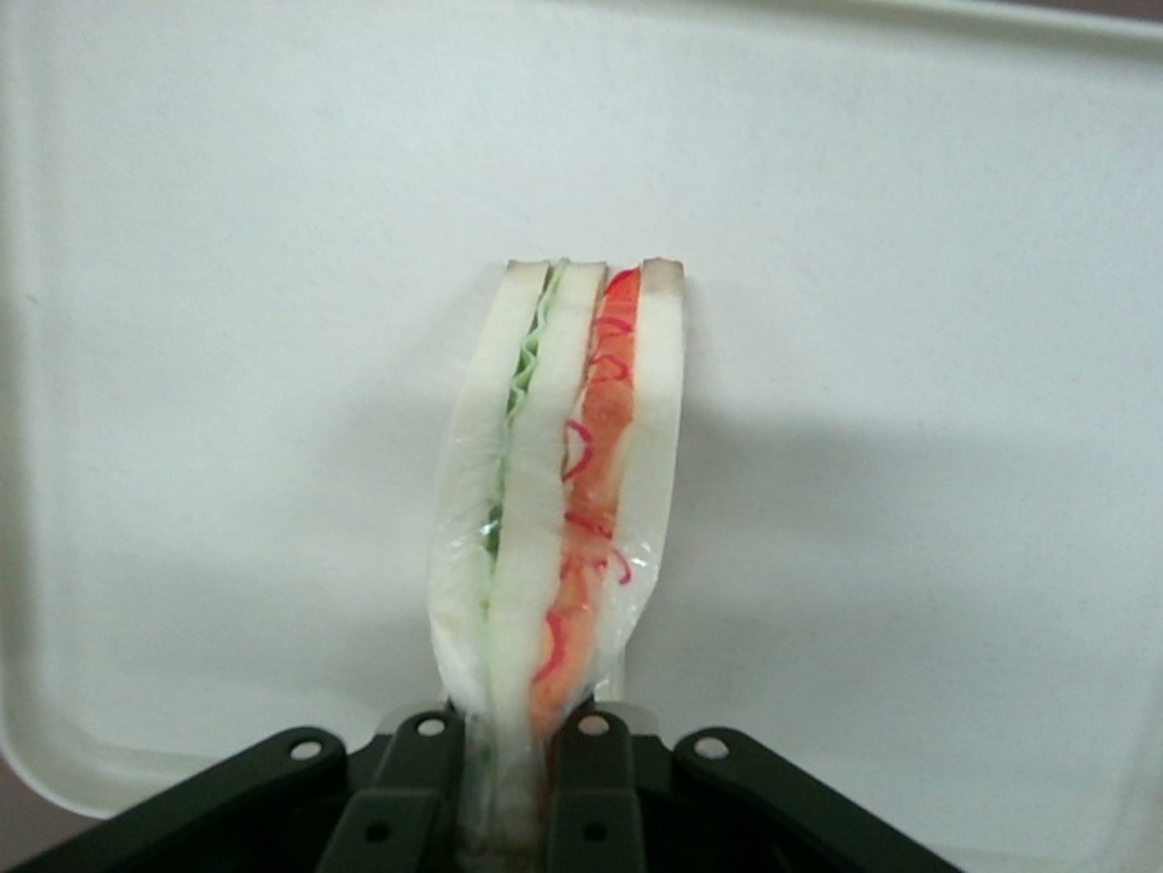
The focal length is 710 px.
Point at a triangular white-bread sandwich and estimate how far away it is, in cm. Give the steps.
Position in the image: (558, 468)
Opposite edges: (435, 538), (658, 565)
Span in the image = √((658 − 435)² + (565 − 538)²) = 225 px
True span ≈ 4.4 cm
Depth = focal length × true span ÷ span in the image = 710 × 4.4 ÷ 225 = 13.9 cm
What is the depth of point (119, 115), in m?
0.189
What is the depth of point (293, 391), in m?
0.206
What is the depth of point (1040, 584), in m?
0.216
